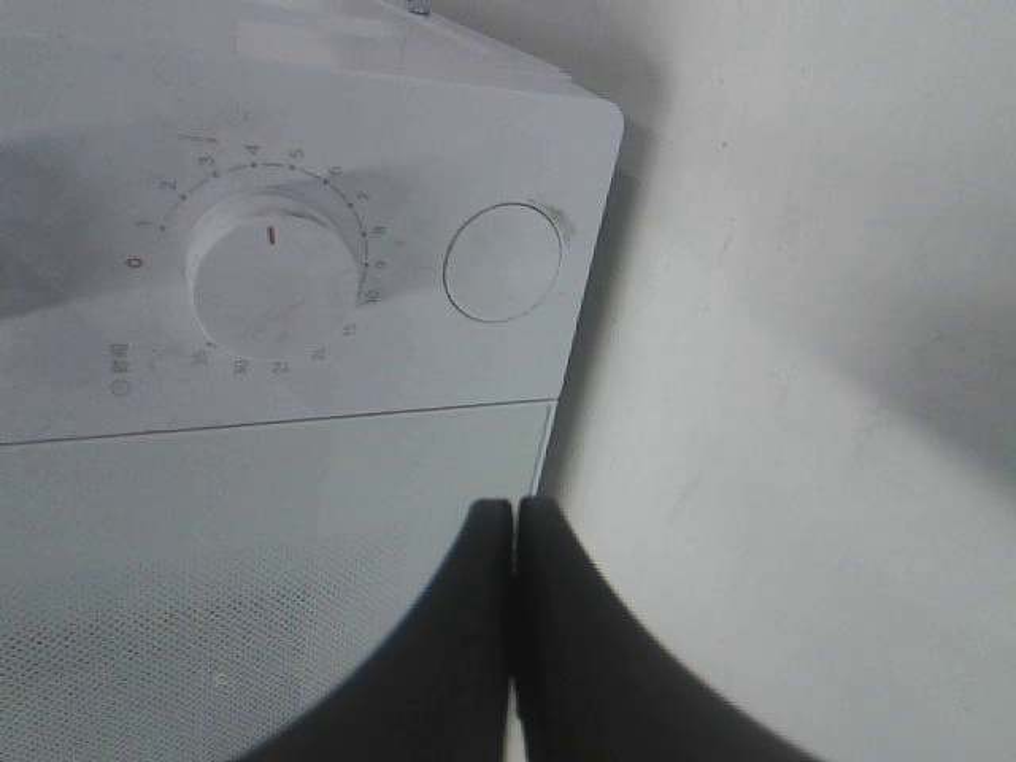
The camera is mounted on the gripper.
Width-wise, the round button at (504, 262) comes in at 0.04 m.
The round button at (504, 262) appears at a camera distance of 0.22 m.
